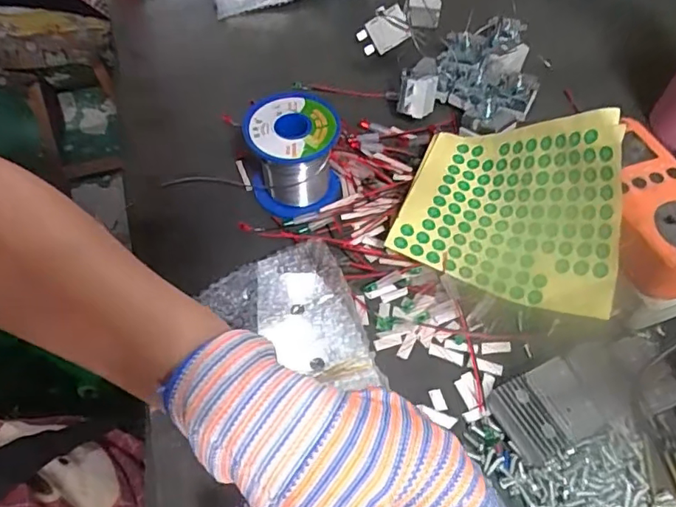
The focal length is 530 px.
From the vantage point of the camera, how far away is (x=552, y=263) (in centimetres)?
34.5

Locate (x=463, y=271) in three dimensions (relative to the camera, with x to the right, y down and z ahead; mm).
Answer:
(85, 13, 355)

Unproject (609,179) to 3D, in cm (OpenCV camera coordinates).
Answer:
(16.8, -4.6, 32.0)

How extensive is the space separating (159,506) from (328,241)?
0.632 feet

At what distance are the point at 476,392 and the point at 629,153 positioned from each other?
0.634 feet

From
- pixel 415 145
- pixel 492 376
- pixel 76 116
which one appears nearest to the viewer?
pixel 492 376

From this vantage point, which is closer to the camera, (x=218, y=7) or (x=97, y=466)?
(x=97, y=466)

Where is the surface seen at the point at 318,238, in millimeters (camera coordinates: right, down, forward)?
(-14, -11, 380)

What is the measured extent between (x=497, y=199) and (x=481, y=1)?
26.6 cm

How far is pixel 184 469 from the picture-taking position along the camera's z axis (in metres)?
0.296

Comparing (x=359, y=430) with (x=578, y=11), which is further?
(x=578, y=11)

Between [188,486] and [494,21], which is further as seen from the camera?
[494,21]

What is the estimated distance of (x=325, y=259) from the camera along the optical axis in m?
0.359

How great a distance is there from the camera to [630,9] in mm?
558

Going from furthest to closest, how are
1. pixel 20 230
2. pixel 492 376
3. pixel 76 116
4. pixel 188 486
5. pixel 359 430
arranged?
pixel 76 116 > pixel 492 376 > pixel 188 486 > pixel 20 230 > pixel 359 430

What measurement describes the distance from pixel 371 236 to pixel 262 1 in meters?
0.311

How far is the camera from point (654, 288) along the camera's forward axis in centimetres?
31.1

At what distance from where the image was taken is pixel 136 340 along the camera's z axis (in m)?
0.207

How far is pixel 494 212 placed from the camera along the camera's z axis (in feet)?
1.257

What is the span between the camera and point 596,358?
1.058 feet

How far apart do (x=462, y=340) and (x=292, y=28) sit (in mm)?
385

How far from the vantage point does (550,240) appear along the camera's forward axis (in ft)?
1.149

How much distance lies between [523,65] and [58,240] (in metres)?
0.412
